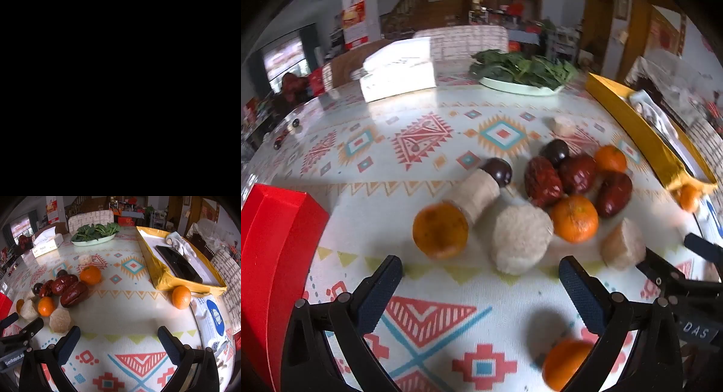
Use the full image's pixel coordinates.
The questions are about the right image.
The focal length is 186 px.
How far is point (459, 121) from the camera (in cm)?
20.6
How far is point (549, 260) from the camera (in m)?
0.115
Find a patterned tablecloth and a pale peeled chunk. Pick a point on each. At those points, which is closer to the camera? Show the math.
Patterned tablecloth: at (428, 138), depth ≈ 18.7 cm
Pale peeled chunk: at (521, 238), depth ≈ 9.1 cm
Depths: 9.1 < 18.7
Answer: pale peeled chunk
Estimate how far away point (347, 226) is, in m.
0.127
